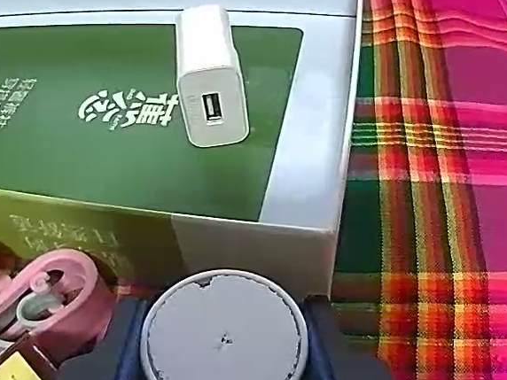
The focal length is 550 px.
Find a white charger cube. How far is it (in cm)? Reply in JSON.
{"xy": [208, 66], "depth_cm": 16.5}
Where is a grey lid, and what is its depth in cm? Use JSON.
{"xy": [222, 346], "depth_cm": 10.5}
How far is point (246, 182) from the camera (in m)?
0.18
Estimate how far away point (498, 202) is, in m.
0.16
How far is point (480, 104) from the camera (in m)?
0.19
